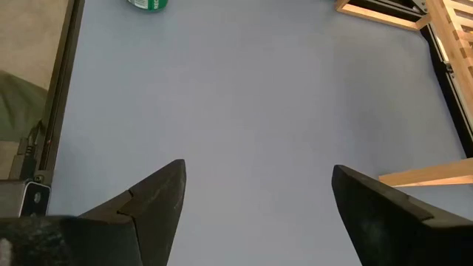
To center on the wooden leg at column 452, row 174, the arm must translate right.
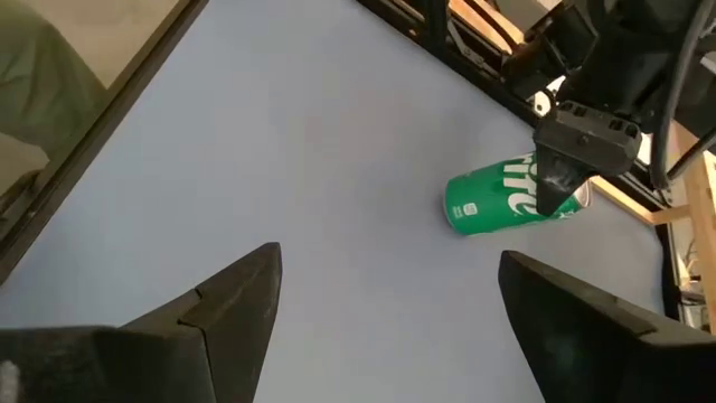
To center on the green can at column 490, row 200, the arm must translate right.
